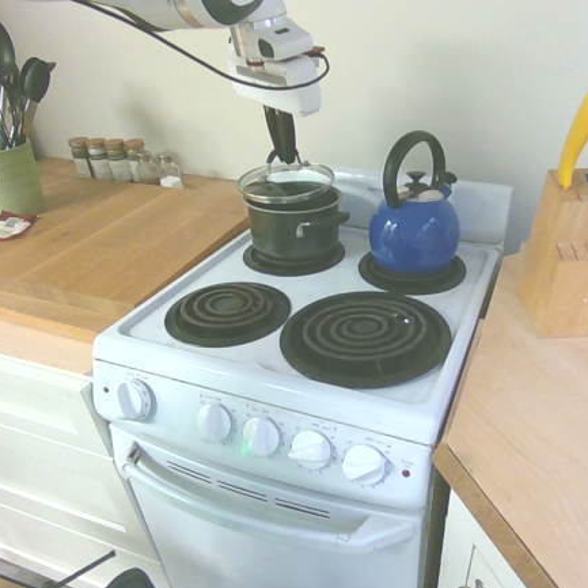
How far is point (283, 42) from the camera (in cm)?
71.6
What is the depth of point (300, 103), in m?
0.753
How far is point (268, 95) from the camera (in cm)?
80.9
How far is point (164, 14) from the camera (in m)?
0.673
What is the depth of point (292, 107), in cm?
77.5
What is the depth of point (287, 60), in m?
0.732
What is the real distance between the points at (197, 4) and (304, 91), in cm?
16.9
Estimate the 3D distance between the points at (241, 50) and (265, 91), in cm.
6.8
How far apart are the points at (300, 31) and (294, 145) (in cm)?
17.9
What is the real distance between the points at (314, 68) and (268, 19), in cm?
8.6
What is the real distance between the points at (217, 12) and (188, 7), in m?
0.038
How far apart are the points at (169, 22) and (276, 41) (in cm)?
13.7
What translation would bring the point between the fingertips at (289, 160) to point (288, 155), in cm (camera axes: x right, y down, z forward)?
0.0, -0.4, -1.7
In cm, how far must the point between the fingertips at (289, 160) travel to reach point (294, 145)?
2.9
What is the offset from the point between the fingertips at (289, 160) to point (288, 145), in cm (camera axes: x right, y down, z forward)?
0.2, -1.6, -2.8
